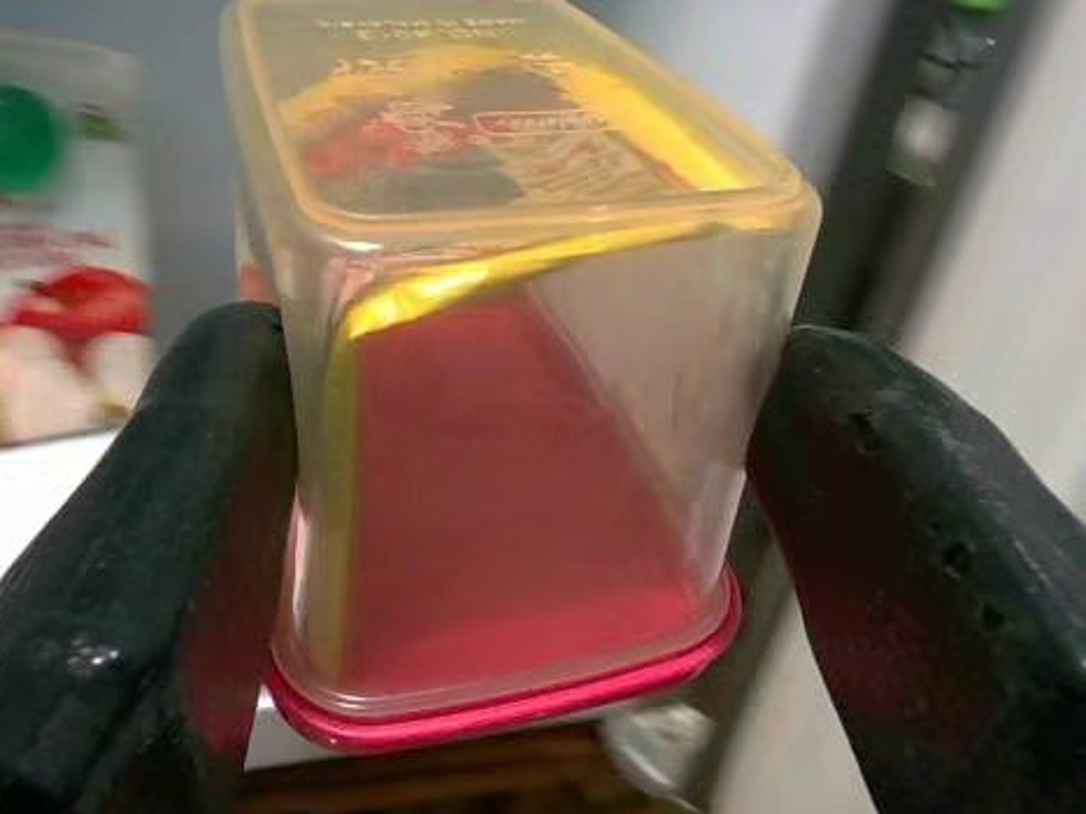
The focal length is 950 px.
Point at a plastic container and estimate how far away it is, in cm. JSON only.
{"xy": [529, 252], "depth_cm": 8.3}
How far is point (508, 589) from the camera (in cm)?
9.7
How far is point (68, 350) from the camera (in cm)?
28.9
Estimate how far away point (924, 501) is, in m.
0.068
